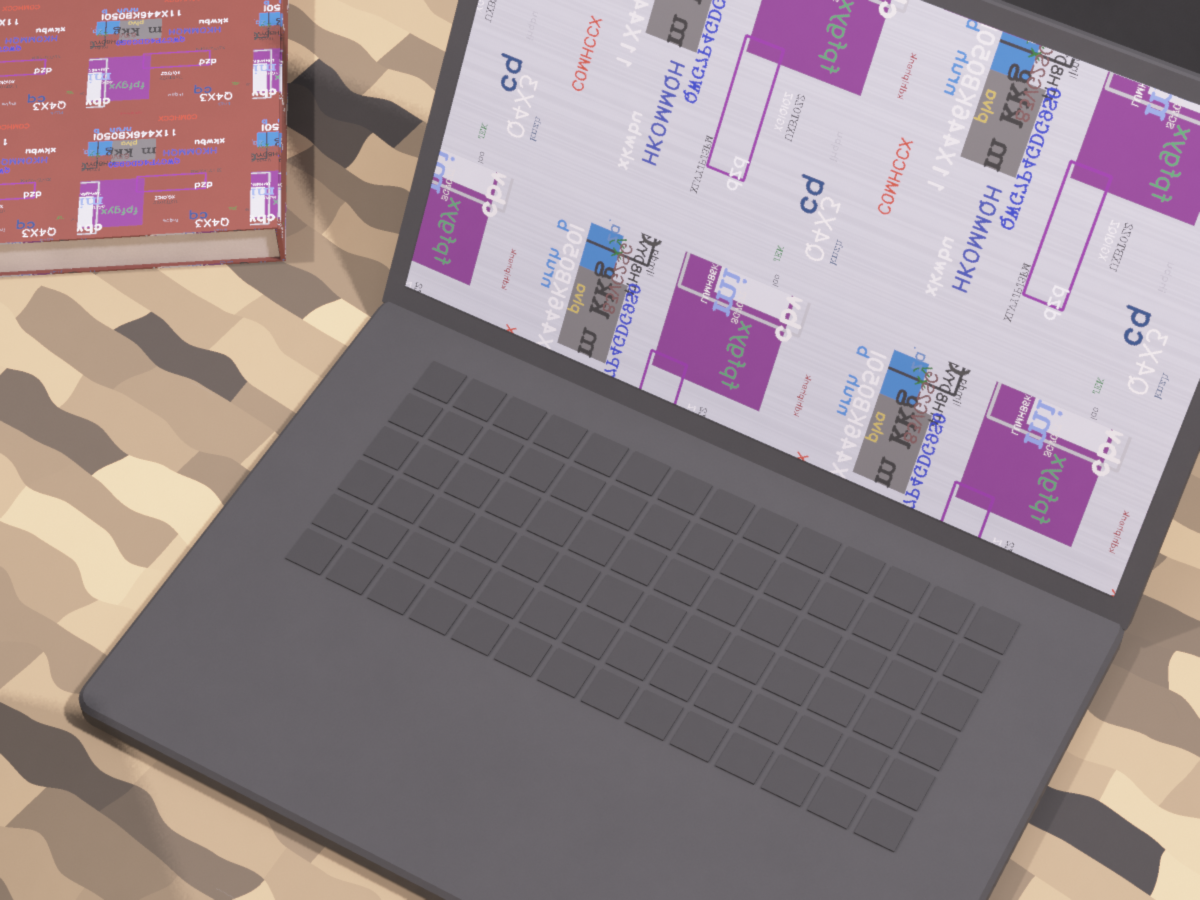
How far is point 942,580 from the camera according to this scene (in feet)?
3.341

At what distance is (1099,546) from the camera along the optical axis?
100.0 cm

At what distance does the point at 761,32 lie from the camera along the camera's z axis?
1002 millimetres

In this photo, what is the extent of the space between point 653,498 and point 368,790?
6.61 inches

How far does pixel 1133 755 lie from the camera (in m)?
0.986

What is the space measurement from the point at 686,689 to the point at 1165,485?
195 mm

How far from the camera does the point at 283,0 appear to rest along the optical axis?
1.199 m

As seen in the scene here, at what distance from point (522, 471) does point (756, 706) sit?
141 millimetres

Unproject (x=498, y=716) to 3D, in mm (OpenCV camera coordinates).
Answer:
(-38, 100, 986)

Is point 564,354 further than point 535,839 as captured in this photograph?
Yes

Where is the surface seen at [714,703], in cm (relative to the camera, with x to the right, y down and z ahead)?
(4.3, 9.5, 98.7)

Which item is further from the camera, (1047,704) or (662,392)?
(662,392)

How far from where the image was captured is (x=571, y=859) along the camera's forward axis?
951mm

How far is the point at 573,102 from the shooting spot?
1.043 m

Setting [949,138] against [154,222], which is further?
[154,222]

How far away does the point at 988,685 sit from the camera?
0.991m

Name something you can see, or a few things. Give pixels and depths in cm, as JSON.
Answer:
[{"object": "laptop", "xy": [712, 462], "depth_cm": 105.3}]

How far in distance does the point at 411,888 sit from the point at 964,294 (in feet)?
0.994
